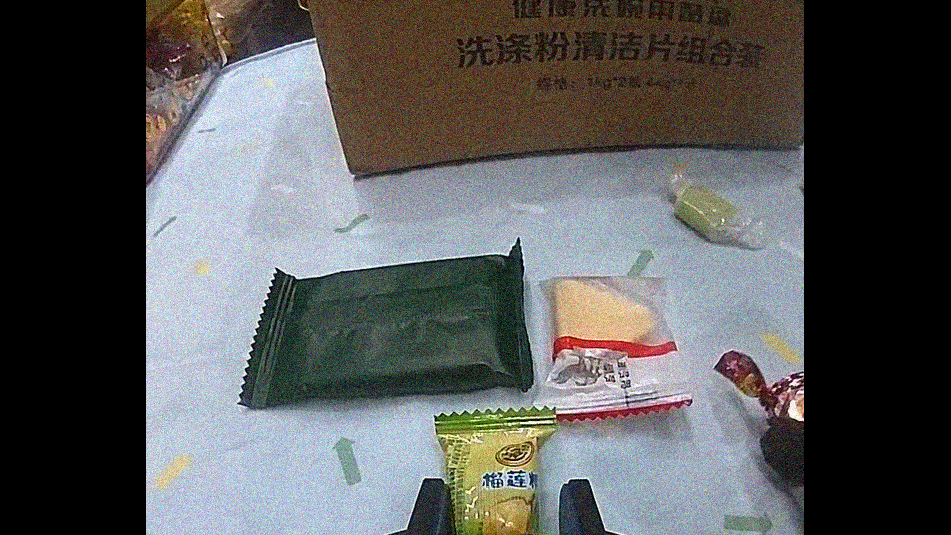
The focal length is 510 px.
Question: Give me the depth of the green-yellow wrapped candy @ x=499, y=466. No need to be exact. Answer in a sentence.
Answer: I'd say 11 centimetres.

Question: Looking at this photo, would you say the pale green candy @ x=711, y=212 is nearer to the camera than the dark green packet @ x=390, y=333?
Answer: Nope.

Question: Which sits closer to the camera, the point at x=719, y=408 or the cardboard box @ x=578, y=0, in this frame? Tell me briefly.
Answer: Looks like the point at x=719, y=408.

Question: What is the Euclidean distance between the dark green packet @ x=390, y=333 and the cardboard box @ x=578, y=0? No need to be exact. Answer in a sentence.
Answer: They're about 14 centimetres apart.

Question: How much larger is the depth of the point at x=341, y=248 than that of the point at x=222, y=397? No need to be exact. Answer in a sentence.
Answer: That's about 4 centimetres.

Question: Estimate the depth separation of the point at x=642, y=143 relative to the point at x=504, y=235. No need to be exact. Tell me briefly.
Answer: Around 3 centimetres, I think.

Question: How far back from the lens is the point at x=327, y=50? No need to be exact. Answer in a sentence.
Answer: That's 18 centimetres.

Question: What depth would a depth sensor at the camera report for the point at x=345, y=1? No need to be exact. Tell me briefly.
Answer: Somewhere near 16 centimetres.

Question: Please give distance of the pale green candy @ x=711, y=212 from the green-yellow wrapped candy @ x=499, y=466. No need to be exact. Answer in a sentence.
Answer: It's about 13 centimetres.

